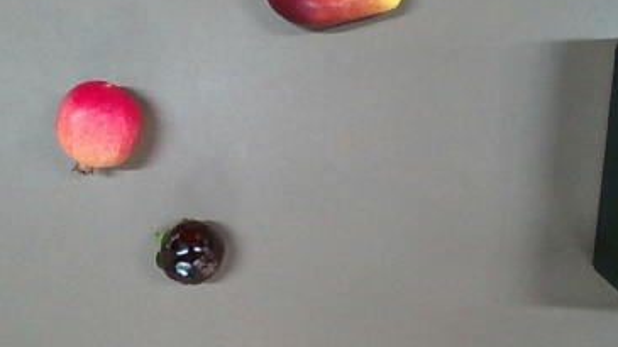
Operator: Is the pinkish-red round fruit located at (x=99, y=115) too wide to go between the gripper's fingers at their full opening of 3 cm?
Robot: yep
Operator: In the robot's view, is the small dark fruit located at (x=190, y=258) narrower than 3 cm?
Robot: nope
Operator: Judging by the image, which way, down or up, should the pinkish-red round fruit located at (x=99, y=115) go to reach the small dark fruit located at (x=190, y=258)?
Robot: down
